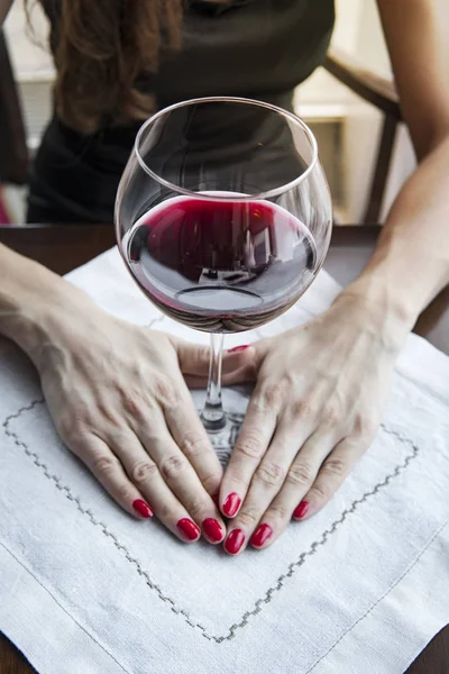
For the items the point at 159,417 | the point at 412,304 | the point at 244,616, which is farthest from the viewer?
the point at 412,304

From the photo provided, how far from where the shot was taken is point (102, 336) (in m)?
0.58

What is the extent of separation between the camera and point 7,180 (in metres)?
1.24

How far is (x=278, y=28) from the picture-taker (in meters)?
0.88

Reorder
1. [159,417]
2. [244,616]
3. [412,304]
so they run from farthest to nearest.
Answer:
[412,304] → [159,417] → [244,616]

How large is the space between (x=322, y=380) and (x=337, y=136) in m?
1.41

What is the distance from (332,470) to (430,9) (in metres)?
0.56

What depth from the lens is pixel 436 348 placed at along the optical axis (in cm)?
62

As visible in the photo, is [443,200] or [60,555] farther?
[443,200]

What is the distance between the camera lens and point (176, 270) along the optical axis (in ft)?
1.50

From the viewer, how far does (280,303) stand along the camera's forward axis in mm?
470

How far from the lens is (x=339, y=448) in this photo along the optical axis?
53 cm

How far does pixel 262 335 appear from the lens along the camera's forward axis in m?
0.62

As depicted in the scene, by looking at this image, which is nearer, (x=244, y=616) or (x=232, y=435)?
(x=244, y=616)

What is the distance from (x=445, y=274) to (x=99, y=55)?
432mm

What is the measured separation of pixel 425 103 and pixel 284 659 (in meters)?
0.61

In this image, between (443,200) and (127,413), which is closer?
(127,413)

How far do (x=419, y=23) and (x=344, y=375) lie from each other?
0.46 metres

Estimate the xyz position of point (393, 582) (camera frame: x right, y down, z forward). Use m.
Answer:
(0.10, 0.15, 0.47)

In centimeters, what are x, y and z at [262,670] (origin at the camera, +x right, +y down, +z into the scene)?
(2, 18, 42)

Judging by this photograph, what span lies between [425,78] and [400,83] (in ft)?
0.11

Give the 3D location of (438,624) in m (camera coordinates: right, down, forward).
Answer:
(0.13, 0.17, 0.45)

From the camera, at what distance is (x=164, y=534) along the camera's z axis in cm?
48
